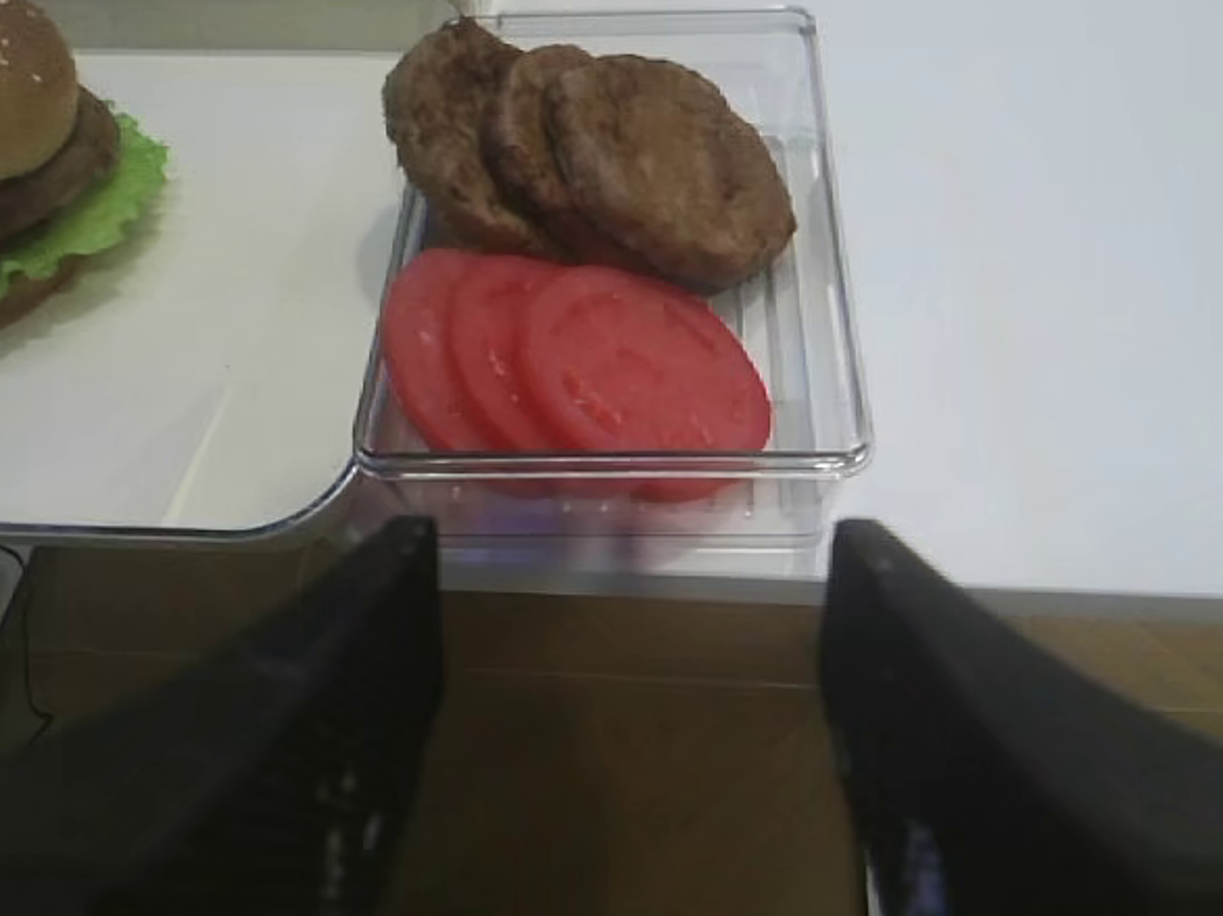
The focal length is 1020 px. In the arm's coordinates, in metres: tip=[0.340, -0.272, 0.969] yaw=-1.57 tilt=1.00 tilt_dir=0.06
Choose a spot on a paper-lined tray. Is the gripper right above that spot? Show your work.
Paper-lined tray: at (174, 418)
Going straight down, the gripper lands at: (692, 855)
Error right in the image ≈ -0.159 m
Error up in the image ≈ 0.131 m
Image right, in the arm's axes = (cos(yaw), sin(yaw)) = (cos(-1.57), sin(-1.57)) = (0.001, -1.000)
Image up, in the arm's axes = (-sin(yaw), cos(yaw)) = (1.000, 0.001)
Move = error right × image right + error up × image up = -0.159 × (0.001, -1.000) + 0.131 × (1.000, 0.001) = (0.131, 0.159) m
Target = tip + move = (0.340, -0.272) + (0.131, 0.159) = (0.471, -0.113) m
Distance to move = √(0.131² + 0.159²) = 0.206 m
Lined up (within 0.02 m)? 0.206 ≥ 0.02, so no
